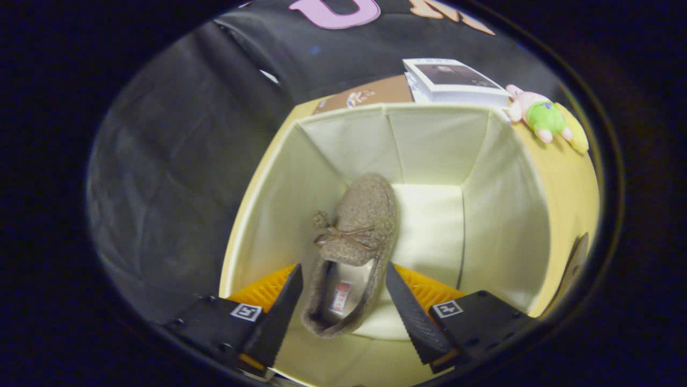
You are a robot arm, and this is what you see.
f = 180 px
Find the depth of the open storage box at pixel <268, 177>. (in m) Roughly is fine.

approximately 0.14 m

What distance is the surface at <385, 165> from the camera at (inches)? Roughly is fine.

approximately 8 in

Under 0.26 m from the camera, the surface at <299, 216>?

yes

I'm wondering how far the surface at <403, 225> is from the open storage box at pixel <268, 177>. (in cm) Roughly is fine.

approximately 18 cm

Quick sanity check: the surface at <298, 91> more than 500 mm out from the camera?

yes

